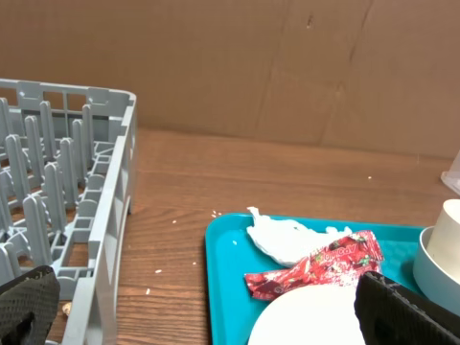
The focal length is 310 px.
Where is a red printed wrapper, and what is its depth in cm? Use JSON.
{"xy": [345, 259], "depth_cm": 30.8}
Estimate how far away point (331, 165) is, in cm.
57.9
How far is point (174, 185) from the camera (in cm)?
45.0
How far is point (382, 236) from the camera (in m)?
0.40
